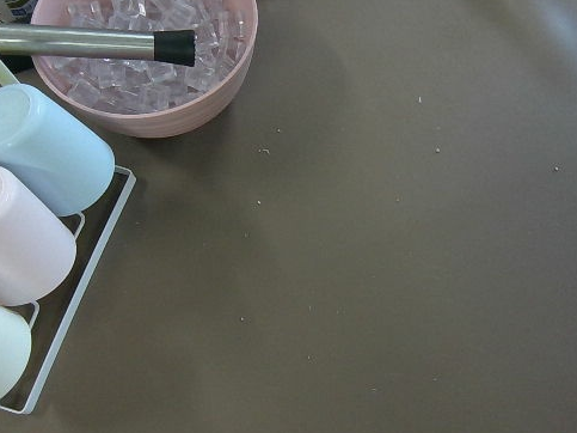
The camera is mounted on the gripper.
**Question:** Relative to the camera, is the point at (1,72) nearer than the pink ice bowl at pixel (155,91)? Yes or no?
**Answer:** Yes

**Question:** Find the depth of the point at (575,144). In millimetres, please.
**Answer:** About 527mm from the camera.

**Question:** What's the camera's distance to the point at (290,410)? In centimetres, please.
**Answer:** Roughly 45.0cm.

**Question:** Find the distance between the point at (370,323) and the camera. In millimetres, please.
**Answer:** Maybe 474mm.

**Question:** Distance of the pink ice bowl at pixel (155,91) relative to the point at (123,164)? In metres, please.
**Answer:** 0.084m

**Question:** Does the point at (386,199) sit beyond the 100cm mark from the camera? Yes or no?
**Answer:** No

